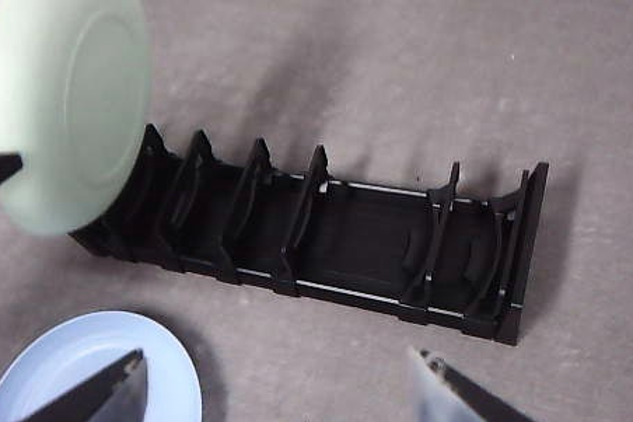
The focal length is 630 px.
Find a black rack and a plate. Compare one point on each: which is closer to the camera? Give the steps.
Black rack: pixel (469, 274), depth ≈ 50.9 cm
Plate: pixel (65, 60), depth ≈ 39.7 cm
Comparison: 39.7 < 50.9
Answer: plate
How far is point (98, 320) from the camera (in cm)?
56.6
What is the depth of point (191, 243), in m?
0.588
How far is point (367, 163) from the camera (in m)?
0.600
